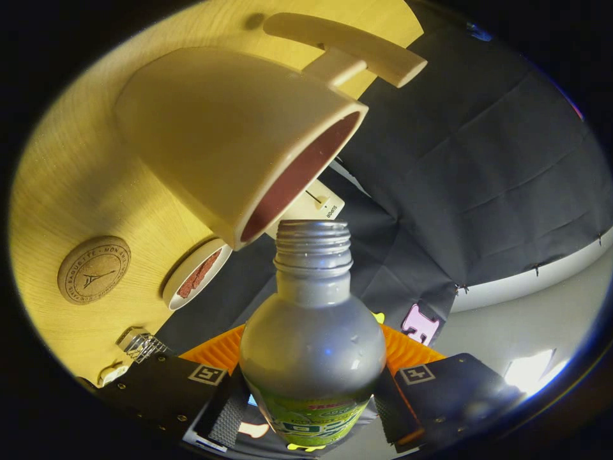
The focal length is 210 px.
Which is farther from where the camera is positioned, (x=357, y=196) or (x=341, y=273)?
(x=357, y=196)

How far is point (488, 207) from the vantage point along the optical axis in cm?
77.2

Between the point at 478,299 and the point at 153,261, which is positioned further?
the point at 478,299

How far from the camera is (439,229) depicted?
98.9 centimetres

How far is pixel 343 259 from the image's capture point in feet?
0.261

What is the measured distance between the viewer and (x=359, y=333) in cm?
7.1

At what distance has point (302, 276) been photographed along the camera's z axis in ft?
0.248

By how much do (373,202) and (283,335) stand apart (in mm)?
1063

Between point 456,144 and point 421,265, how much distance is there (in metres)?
0.785

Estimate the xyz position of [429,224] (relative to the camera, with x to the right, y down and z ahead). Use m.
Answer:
(0.661, -0.040, 0.993)

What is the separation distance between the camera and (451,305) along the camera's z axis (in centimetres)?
113.8

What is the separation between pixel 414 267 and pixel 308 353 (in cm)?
115.8

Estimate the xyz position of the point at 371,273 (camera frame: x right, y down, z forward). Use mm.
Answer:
(294, 220, 889)

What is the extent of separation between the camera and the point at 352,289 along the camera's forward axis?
32.24 inches

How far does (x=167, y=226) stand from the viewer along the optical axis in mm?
204

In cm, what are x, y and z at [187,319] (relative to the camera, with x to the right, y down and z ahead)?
(-38.2, 32.2, 53.0)

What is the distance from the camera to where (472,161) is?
0.663 m

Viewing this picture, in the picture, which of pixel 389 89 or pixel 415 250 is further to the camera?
pixel 415 250

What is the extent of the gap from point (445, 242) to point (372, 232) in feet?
1.640

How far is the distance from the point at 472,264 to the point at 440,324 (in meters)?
0.510

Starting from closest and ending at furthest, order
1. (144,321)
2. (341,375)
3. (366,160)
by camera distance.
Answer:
(341,375), (144,321), (366,160)

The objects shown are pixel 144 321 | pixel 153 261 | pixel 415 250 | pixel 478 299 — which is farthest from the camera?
pixel 478 299

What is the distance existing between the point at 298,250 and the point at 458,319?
11.347 feet
